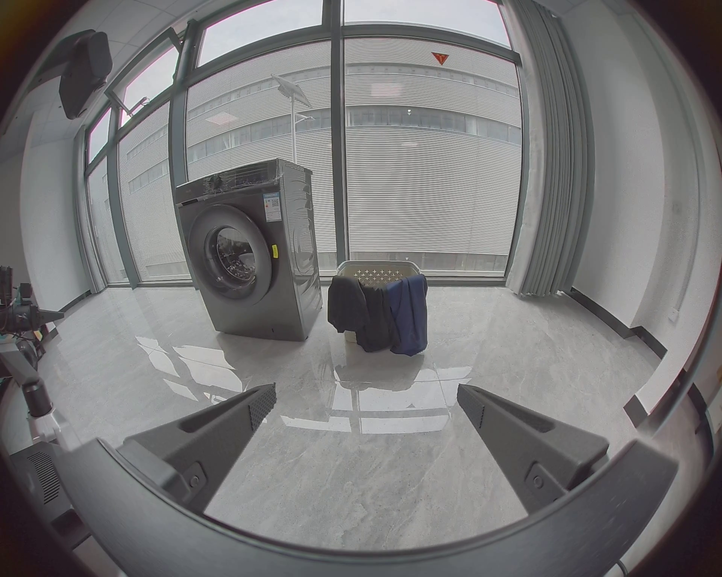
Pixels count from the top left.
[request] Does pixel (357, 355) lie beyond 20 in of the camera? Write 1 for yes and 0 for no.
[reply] 1
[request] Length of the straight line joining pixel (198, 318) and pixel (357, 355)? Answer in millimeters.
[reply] About 1158 mm.
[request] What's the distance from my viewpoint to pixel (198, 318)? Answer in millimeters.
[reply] About 1124 mm from the camera.
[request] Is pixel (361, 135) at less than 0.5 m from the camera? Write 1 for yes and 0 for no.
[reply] 0
